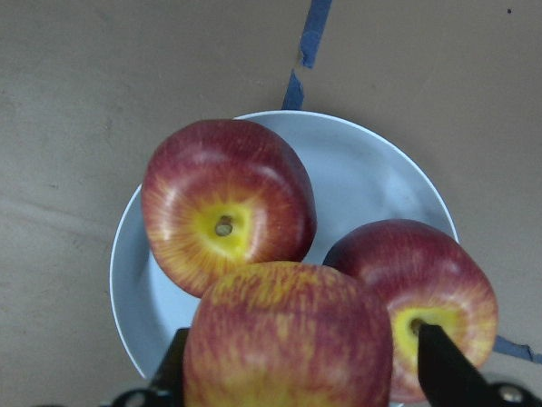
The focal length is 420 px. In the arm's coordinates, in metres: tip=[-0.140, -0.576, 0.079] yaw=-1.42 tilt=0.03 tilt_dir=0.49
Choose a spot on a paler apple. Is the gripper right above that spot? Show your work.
Paler apple: pixel (287, 333)
Spot straight below the gripper: (298, 279)
Offset right in the image ≈ -0.008 m
Offset up in the image ≈ 0.021 m, ignoring height (the point only appears below the landing spot because of the viewpoint)
Image right, in the arm's axes = (cos(yaw), sin(yaw)) = (cos(-1.42), sin(-1.42)) = (0.150, -0.989)
Image up, in the arm's axes = (-sin(yaw), cos(yaw)) = (0.989, 0.150)
Move = offset right × image right + offset up × image up = -0.008 × (0.150, -0.989) + 0.021 × (0.989, 0.150) = (0.020, 0.011) m
New position = tip + move = (-0.140, -0.576) + (0.020, 0.011) = (-0.120, -0.565) m
Length of the move = √(0.020² + 0.011²) = 0.023 m
Lined up (within 0.02 m)? 0.023 ≥ 0.02, so no
